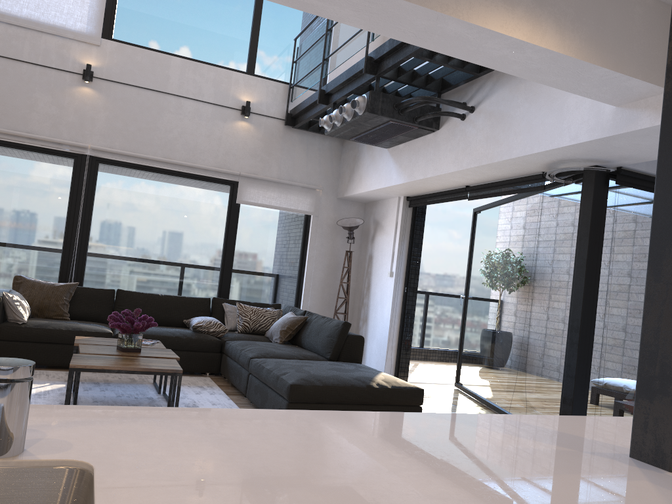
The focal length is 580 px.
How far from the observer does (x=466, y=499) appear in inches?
34.4

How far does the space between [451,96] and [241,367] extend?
2949 millimetres

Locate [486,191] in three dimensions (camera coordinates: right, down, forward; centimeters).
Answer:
(136, -63, 524)

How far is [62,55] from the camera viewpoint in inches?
238

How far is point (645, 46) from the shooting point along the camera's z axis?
3008mm

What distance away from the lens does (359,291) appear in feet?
23.8

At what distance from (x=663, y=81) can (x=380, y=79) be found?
8.88 feet

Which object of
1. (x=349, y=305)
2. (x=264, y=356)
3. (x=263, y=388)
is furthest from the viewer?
(x=349, y=305)

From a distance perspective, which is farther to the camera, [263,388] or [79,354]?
[263,388]

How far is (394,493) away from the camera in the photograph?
2.83 ft

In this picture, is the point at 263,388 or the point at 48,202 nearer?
the point at 263,388

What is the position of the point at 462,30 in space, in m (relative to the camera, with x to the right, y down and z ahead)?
(0.58, -1.06, 2.67)

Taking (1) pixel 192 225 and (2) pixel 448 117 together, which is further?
(1) pixel 192 225

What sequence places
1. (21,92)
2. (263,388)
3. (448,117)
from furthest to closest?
(21,92) → (448,117) → (263,388)

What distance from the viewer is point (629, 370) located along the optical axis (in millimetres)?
4357

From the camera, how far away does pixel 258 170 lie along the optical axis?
22.5 ft

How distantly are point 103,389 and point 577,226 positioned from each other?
12.4 feet

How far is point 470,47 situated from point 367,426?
7.21 ft

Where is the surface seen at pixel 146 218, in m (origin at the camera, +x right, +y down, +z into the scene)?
(-2.10, -0.47, 6.46)

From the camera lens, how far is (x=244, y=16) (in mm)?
6844

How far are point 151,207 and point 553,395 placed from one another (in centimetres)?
453

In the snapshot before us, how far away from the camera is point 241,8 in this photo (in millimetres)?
6833

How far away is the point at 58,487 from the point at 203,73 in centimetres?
636
